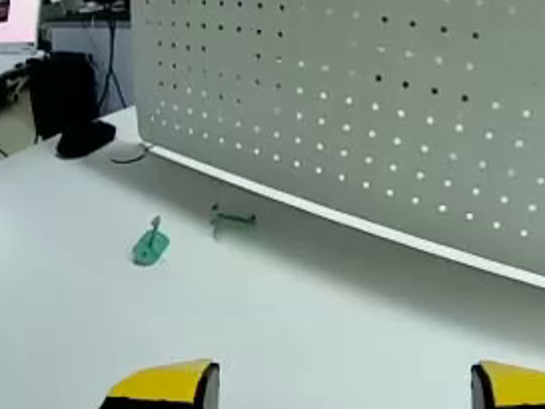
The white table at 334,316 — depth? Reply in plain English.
About 31.6 cm.
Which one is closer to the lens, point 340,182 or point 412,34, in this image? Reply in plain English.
Going with point 412,34.
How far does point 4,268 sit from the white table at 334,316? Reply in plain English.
My estimate is 31.4 cm.
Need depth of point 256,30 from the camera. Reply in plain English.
39.0 cm or so.
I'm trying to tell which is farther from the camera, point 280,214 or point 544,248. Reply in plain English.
I think point 280,214.
